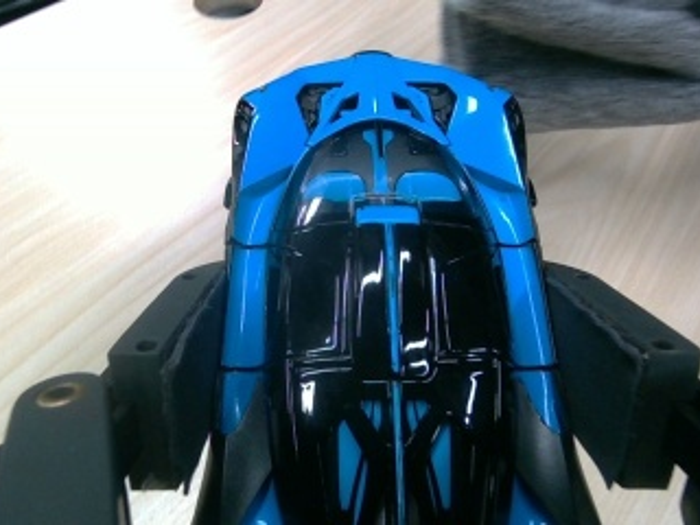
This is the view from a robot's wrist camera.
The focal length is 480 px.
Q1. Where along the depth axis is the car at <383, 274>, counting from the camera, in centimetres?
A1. Looks like 8.1 cm.

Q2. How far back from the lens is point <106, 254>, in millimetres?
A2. 221 mm or so.

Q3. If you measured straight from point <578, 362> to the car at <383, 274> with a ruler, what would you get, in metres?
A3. Around 0.034 m, point to point.

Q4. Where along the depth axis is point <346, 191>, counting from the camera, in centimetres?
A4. Looks like 8.8 cm.

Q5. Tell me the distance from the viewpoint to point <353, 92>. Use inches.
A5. Roughly 3.9 in.

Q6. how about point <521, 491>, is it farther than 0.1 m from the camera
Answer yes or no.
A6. No.

